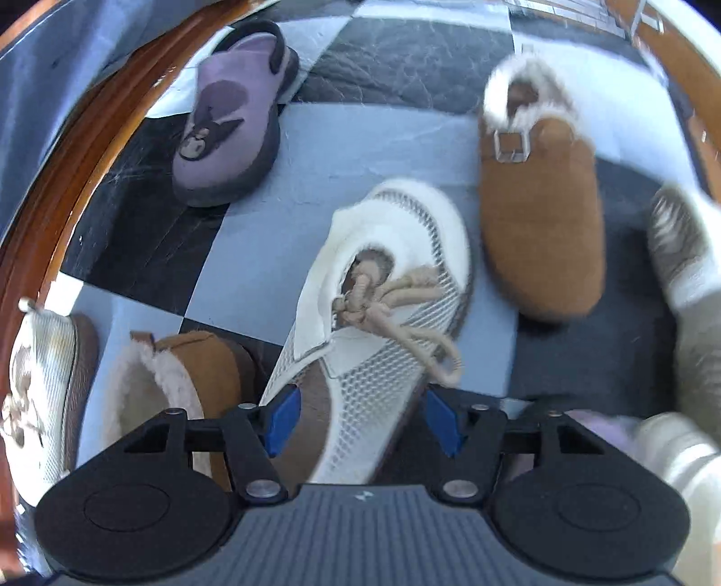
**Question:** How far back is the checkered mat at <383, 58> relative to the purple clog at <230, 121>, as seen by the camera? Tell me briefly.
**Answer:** Estimated 0.101 m.

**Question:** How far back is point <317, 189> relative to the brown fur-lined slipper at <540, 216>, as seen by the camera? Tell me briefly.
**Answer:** Estimated 0.105 m.

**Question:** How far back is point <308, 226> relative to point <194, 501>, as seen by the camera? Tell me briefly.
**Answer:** Estimated 0.233 m.

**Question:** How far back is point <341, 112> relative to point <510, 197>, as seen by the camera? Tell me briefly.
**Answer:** Estimated 0.125 m.

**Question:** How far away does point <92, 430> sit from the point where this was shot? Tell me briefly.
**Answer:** Estimated at 0.225 m.

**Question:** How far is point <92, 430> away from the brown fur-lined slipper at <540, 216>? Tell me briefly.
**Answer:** The distance is about 0.409 m.

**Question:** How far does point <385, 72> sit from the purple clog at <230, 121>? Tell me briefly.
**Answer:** Roughly 0.216 m.

